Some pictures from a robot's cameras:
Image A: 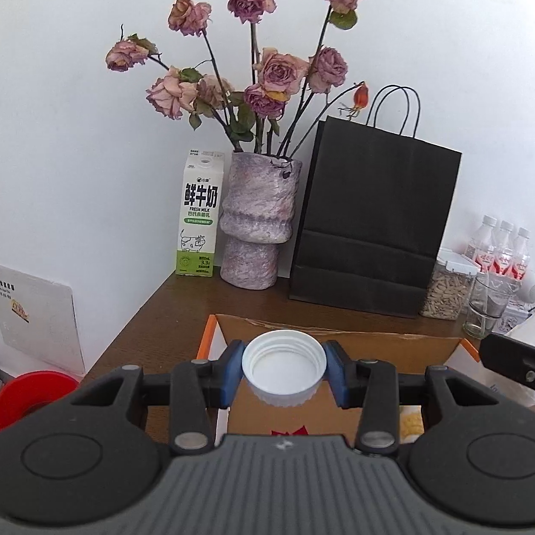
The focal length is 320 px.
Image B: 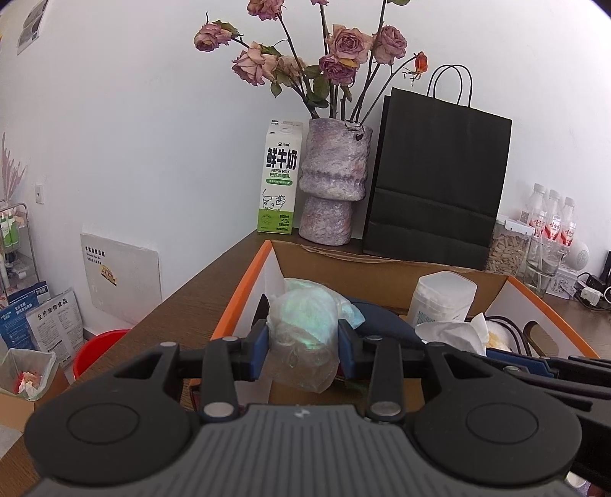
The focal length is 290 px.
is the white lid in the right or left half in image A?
right
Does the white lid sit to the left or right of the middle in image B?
right
